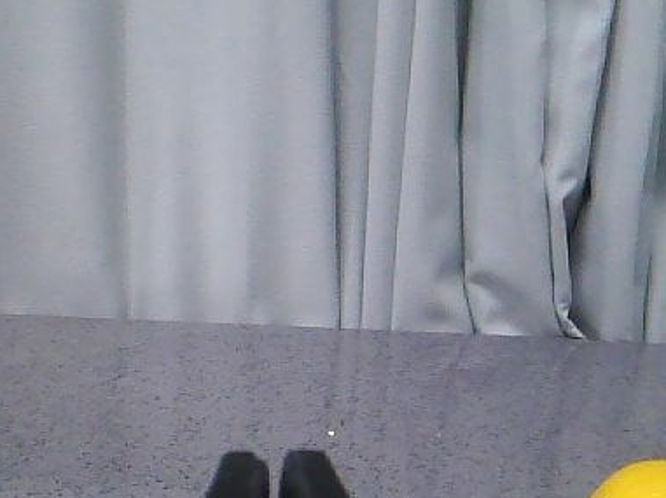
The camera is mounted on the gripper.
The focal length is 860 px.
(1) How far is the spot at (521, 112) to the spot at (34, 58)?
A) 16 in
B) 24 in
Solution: A
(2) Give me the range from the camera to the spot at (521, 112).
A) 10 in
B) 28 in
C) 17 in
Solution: B
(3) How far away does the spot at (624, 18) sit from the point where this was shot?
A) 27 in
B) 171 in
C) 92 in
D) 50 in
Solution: A
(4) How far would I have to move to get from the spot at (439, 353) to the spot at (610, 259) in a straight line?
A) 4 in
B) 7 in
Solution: B
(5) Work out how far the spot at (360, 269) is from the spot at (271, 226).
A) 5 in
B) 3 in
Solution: B
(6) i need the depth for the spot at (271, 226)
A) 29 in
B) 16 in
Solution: A
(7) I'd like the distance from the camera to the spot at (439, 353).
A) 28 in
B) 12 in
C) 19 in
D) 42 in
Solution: A
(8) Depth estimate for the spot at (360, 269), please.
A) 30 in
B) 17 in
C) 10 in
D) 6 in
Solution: A
